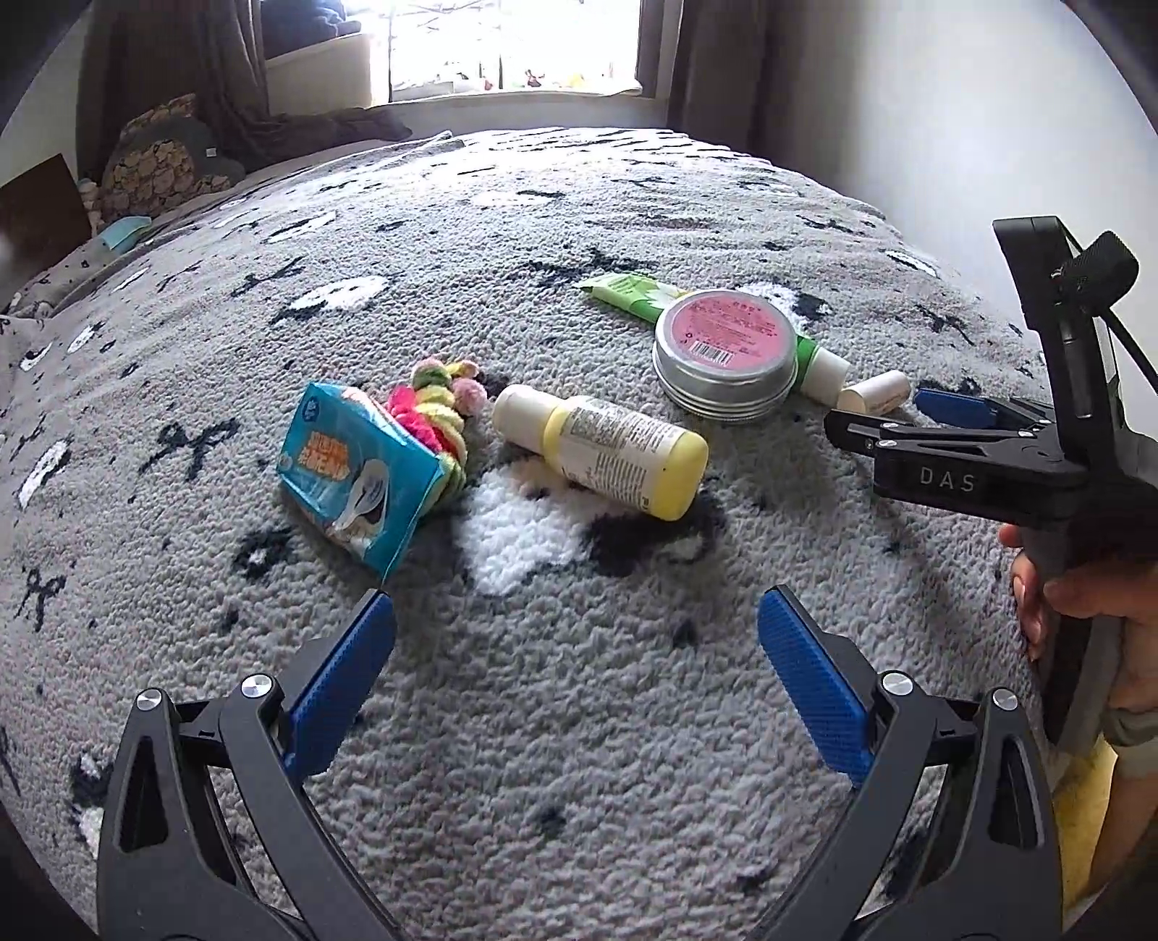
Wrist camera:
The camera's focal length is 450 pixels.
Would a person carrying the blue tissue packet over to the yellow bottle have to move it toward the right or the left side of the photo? right
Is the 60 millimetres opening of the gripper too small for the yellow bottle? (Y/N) N
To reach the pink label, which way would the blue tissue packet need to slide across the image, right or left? right
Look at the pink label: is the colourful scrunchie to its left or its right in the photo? left
